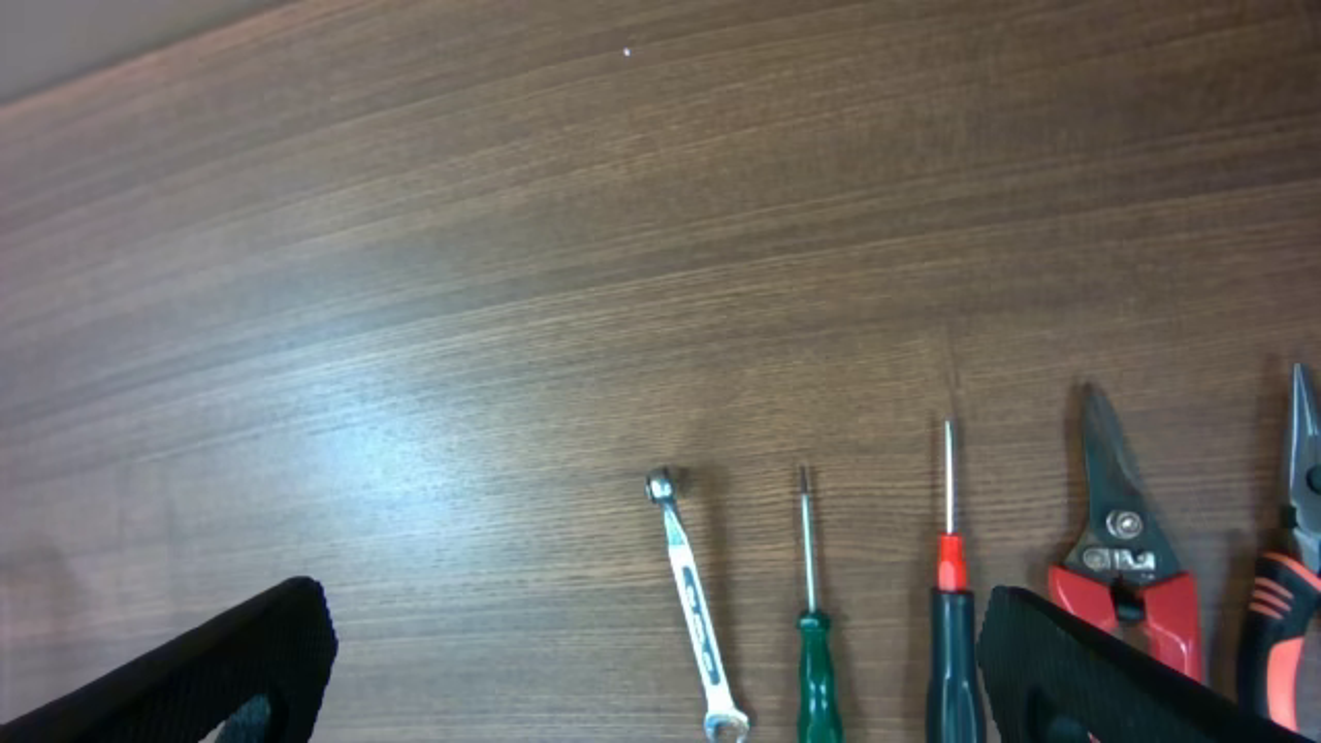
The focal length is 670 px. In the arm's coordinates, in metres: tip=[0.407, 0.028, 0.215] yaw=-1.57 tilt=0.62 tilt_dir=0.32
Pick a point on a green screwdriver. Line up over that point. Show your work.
Green screwdriver: at (818, 711)
Where the gripper would land: (759, 517)
Offset right in the picture ≈ 0.025 m
Offset up in the picture ≈ -0.079 m
Picture right, in the arm's axes = (cos(yaw), sin(yaw)) = (cos(-1.57), sin(-1.57)) = (0.001, -1.000)
Picture up, in the arm's axes = (-sin(yaw), cos(yaw)) = (1.000, 0.001)
Move = offset right * picture right + offset up * picture up = 0.025 * (0.001, -1.000) + (-0.079) * (1.000, 0.001) = (-0.079, -0.025) m
Target = tip + move = (0.407, 0.028) + (-0.079, -0.025) = (0.328, 0.003) m
Distance to move = sqrt((-0.079)^2 + (-0.025)^2) = 0.083 m
Already lined up (within 0.02 m)? 0.083 >= 0.02, so no
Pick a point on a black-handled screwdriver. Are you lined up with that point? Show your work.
Black-handled screwdriver: at (956, 620)
Where the gripper would land: (759, 517)
Offset right in the picture ≈ 0.081 m
Offset up in the picture ≈ -0.038 m
Picture right, in the arm's axes = (cos(yaw), sin(yaw)) = (cos(-1.57), sin(-1.57)) = (0.001, -1.000)
Picture up, in the arm's axes = (-sin(yaw), cos(yaw)) = (1.000, 0.001)
Move = offset right * picture right + offset up * picture up = 0.081 * (0.001, -1.000) + (-0.038) * (1.000, 0.001) = (-0.038, -0.081) m
Target = tip + move = (0.407, 0.028) + (-0.038, -0.081) = (0.369, -0.053) m
Distance to move = sqrt((-0.038)^2 + (-0.081)^2) = 0.089 m
Lined up (within 0.02 m)? 0.089 >= 0.02, so no
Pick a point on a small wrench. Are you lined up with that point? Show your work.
Small wrench: at (723, 713)
Where the gripper would land: (759, 517)
Offset right in the picture ≈ -0.017 m
Offset up in the picture ≈ -0.086 m
Picture right, in the arm's axes = (cos(yaw), sin(yaw)) = (cos(-1.57), sin(-1.57)) = (0.001, -1.000)
Picture up, in the arm's axes = (-sin(yaw), cos(yaw)) = (1.000, 0.001)
Move = offset right * picture right + offset up * picture up = -0.017 * (0.001, -1.000) + (-0.086) * (1.000, 0.001) = (-0.086, 0.017) m
Target = tip + move = (0.407, 0.028) + (-0.086, 0.017) = (0.321, 0.045) m
Distance to move = sqrt((-0.086)^2 + 0.017^2) = 0.088 m
Lined up (within 0.02 m)? 0.088 >= 0.02, so no
